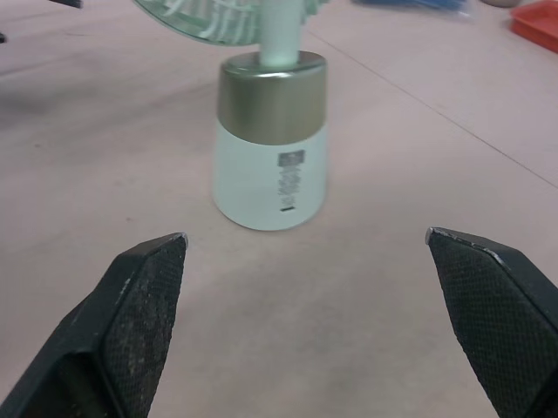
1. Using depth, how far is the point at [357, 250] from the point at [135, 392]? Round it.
Approximately 17 centimetres.
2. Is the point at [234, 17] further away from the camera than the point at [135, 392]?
Yes
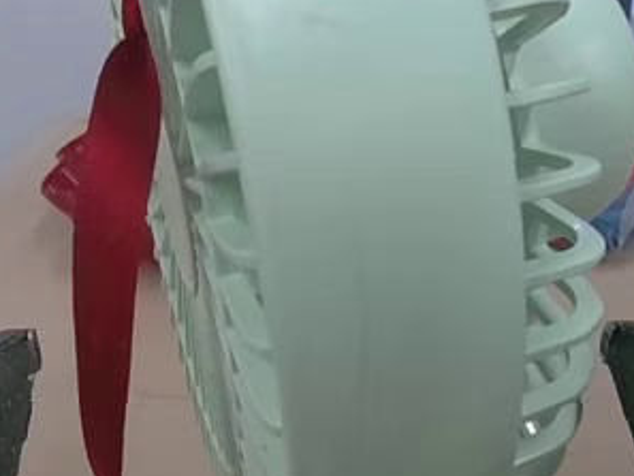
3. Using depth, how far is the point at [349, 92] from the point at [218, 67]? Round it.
Approximately 1 centimetre.
